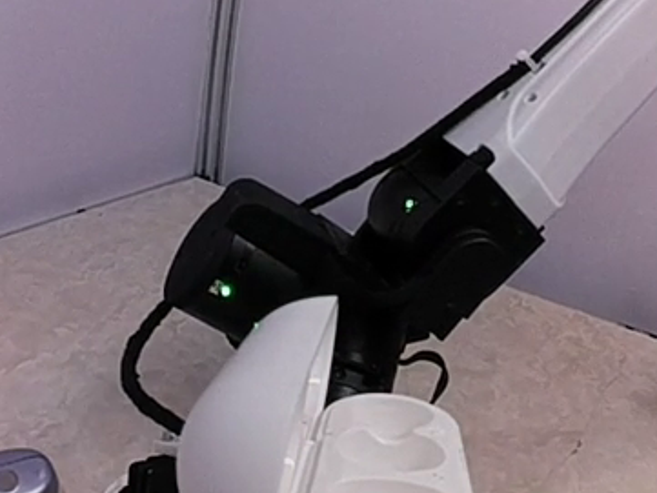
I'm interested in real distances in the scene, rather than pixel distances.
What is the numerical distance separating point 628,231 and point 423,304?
0.505 meters

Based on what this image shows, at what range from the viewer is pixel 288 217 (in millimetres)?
294

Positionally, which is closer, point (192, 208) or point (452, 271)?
point (452, 271)

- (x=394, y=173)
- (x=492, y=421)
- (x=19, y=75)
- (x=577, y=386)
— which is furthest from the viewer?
(x=19, y=75)

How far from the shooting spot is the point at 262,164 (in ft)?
3.121

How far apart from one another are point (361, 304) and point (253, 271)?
0.182ft

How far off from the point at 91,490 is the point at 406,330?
218 millimetres

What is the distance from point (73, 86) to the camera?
0.722 meters

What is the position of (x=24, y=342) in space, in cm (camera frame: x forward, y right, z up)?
(48.8, -25.2, -7.9)

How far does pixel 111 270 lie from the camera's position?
0.627 meters

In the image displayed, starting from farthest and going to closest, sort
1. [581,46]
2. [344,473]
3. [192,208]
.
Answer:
1. [192,208]
2. [581,46]
3. [344,473]

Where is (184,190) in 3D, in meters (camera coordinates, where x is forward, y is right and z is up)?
(0.867, -0.198, 0.077)

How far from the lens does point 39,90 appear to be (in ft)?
2.233

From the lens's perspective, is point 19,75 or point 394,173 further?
point 19,75

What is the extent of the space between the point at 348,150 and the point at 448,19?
8.90 inches

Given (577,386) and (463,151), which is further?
(577,386)

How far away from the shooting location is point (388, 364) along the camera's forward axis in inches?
12.60

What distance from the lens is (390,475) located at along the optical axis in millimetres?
81

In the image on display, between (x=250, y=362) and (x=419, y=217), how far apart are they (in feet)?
0.731

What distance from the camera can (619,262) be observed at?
28.47 inches

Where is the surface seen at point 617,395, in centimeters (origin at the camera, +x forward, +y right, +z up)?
(52.6, 25.8, -13.5)

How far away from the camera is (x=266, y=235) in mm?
291

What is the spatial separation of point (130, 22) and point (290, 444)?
0.793 m
